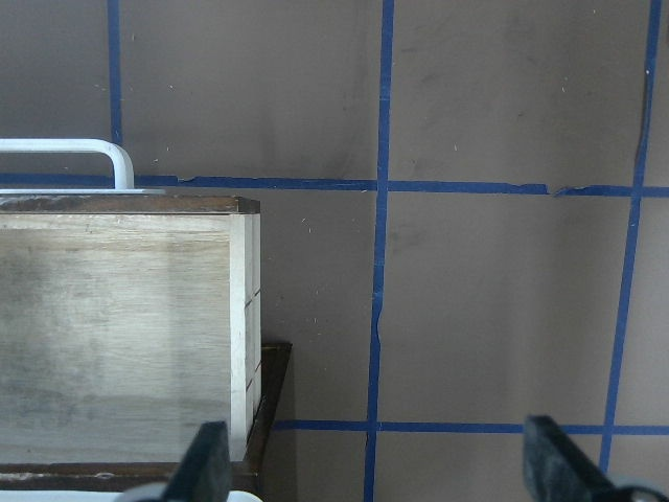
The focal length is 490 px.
Say whether the handle is left of the gripper. Yes
Give the vertical distance between the gripper's pointing direction and the handle in the hand-mounted camera view. Up 108 millimeters
After going 58 millimeters forward, am I still short of the handle? Yes
